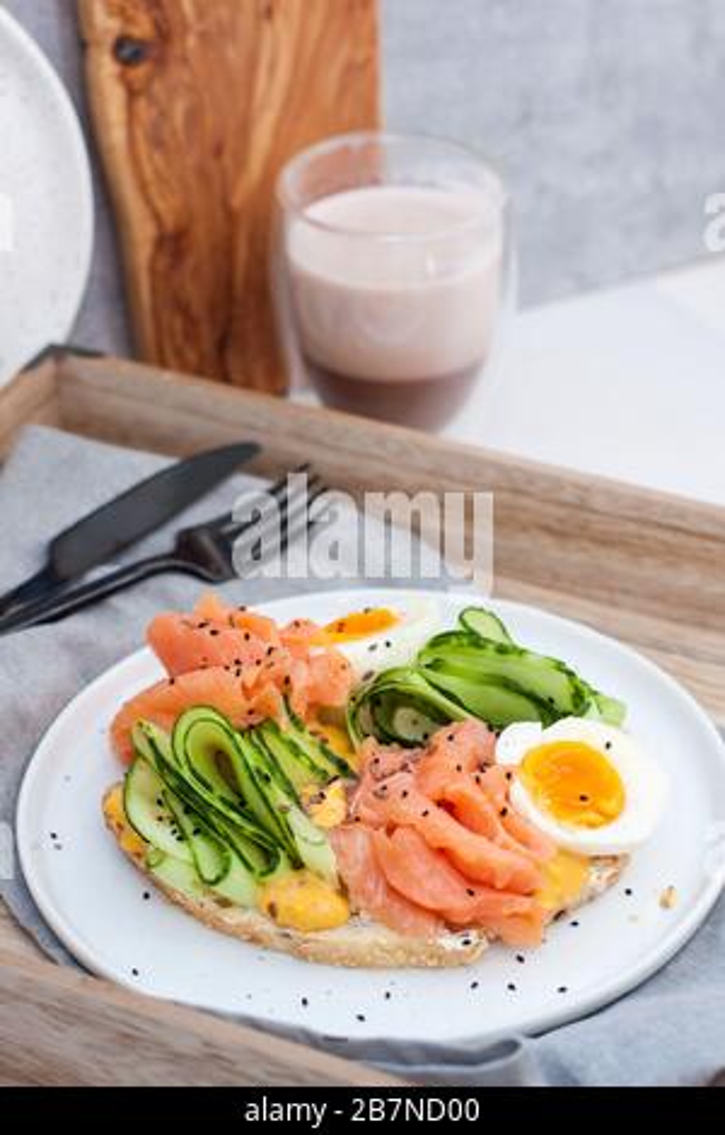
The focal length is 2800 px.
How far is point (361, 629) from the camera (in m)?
0.902
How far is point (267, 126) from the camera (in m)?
1.148
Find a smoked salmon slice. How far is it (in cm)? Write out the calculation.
Position in the image: (235, 670)
Edge pixels: (122, 708), (346, 660)
Span in pixels = sqrt((346 - 122)^2 + (708 - 660)^2) = 229 px
Real span ≈ 7.1 cm
Distance = focal length * real span / span in pixels = 2800 * 7.1 / 229 = 86.8 cm
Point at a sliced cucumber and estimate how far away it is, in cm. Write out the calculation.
Position in the image: (506, 670)
Edge pixels: (424, 648), (588, 696)
Span in pixels = sqrt((588 - 424)^2 + (696 - 648)^2) = 171 px
Real span ≈ 5.3 cm
Distance = focal length * real span / span in pixels = 2800 * 5.3 / 171 = 86.8 cm
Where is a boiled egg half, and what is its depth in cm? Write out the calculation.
Position in the image: (583, 783)
Edge pixels: (499, 740), (656, 822)
Span in pixels = sqrt((656 - 499)^2 + (822 - 740)^2) = 177 px
Real span ≈ 5.2 cm
Distance = focal length * real span / span in pixels = 2800 * 5.2 / 177 = 82.3 cm
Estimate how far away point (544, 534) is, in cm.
99.4
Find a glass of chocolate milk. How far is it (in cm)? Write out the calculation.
Position in the image: (392, 274)
Edge pixels: (385, 134), (402, 423)
Span in pixels = sqrt((402 - 385)^2 + (423 - 134)^2) = 289 px
Real span ≈ 11.5 cm
Distance = focal length * real span / span in pixels = 2800 * 11.5 / 289 = 111.4 cm
